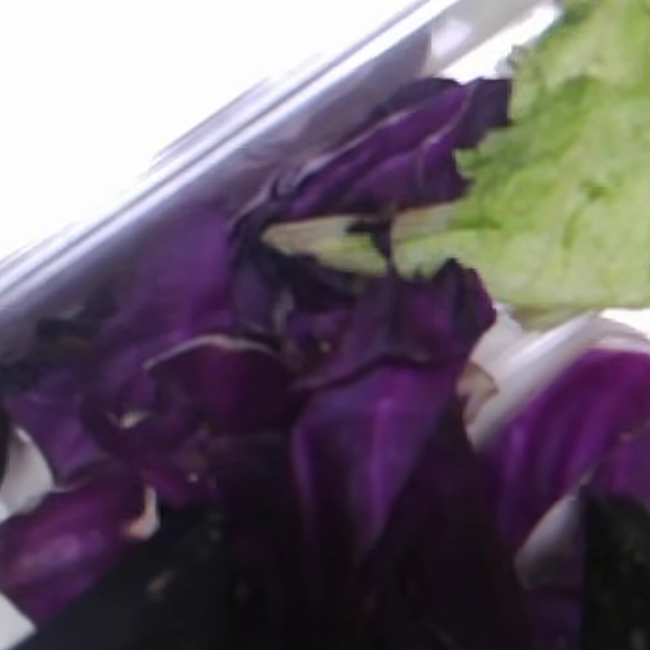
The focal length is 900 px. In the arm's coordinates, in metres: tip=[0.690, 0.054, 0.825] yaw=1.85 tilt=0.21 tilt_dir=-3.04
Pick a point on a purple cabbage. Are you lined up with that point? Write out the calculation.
Purple cabbage: at (367, 399)
Where the gripper would land: (411, 563)
Offset right in the image ≈ -0.006 m
Offset up in the image ≈ 0.023 m
Image right, in the arm's axes = (cos(yaw), sin(yaw)) = (cos(1.85), sin(1.85)) = (-0.276, 0.961)
Image up, in the arm's axes = (-sin(yaw), cos(yaw)) = (-0.961, -0.276)
Move = offset right * image right + offset up * image up = -0.006 * (-0.276, 0.961) + 0.023 * (-0.961, -0.276) = (-0.020, -0.012) m
New position = tip + move = (0.690, 0.054) + (-0.020, -0.012) = (0.670, 0.042) m
Length of the move = sqrt((-0.020)^2 + (-0.012)^2) = 0.023 m
Lined up (within 0.02 m)? 0.023 >= 0.02, so no
